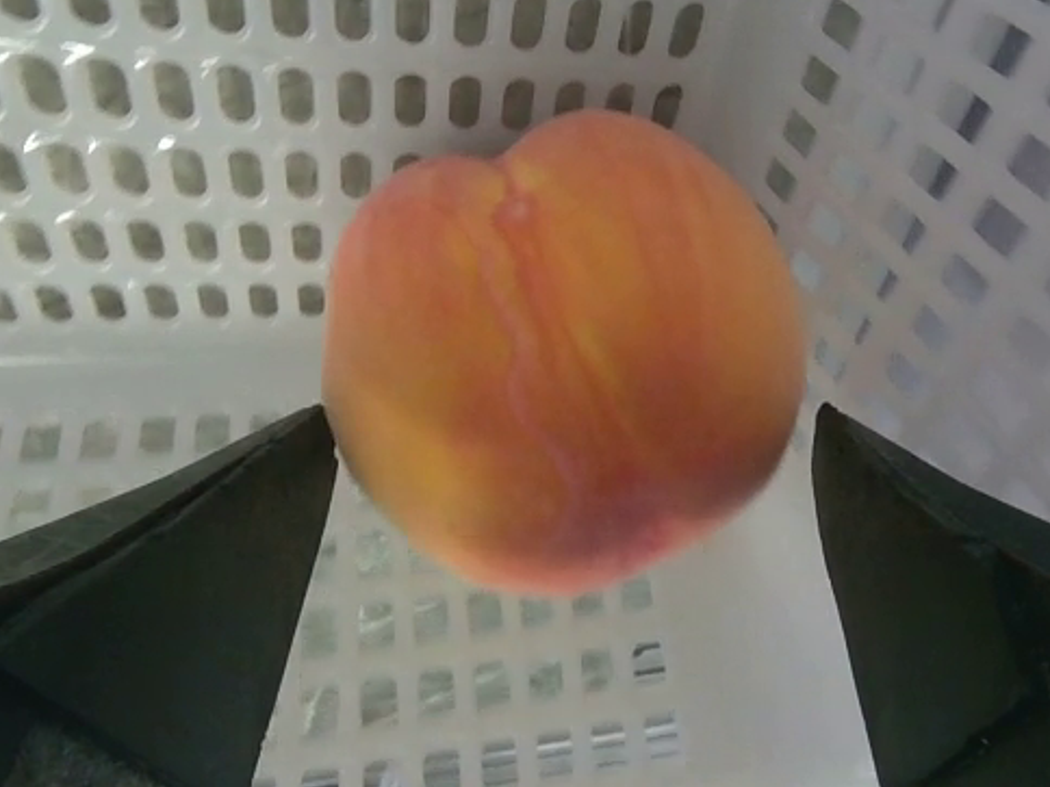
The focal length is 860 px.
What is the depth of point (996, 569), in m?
0.081
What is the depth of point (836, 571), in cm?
13.4
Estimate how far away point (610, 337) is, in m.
0.113
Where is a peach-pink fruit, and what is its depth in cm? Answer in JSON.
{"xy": [565, 350], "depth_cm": 11.3}
